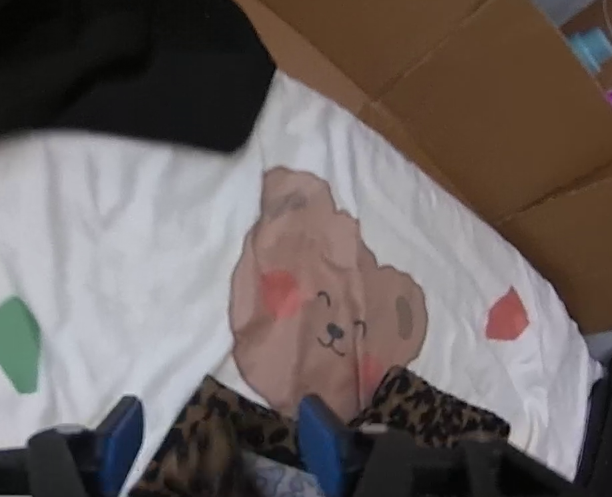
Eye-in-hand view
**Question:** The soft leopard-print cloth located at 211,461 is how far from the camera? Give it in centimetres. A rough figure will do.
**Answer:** 27 centimetres

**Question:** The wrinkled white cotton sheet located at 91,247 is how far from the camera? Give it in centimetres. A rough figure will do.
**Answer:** 28 centimetres

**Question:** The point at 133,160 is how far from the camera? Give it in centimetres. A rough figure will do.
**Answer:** 31 centimetres

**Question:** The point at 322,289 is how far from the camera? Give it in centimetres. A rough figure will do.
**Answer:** 37 centimetres

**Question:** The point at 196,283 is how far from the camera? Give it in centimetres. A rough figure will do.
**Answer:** 31 centimetres

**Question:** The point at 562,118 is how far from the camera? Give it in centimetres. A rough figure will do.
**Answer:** 44 centimetres

